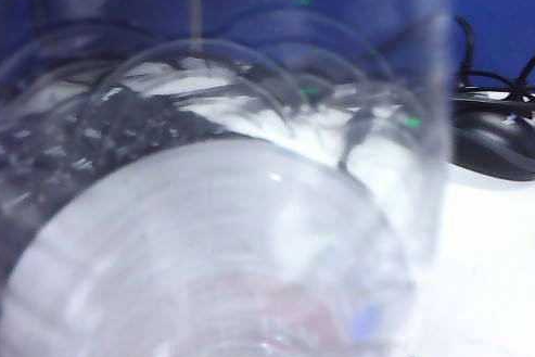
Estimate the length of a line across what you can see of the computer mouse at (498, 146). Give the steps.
Physical size: about 4.2 cm
Opposite edges: (494, 176), (504, 113)
Size in pixels = sqrt((504 - 494)^2 + (176 - 113)^2) = 64 px
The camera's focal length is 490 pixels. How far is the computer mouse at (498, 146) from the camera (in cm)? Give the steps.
Distance = focal length * physical size / size in pixels = 490 * 4.2 / 64 = 32.2 cm
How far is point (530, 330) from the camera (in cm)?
21.9
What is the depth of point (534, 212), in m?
0.30
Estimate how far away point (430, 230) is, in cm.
27.6
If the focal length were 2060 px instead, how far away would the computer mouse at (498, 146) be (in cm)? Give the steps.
Distance = focal length * physical size / size in pixels = 2060 * 4.2 / 64 = 135.2 cm
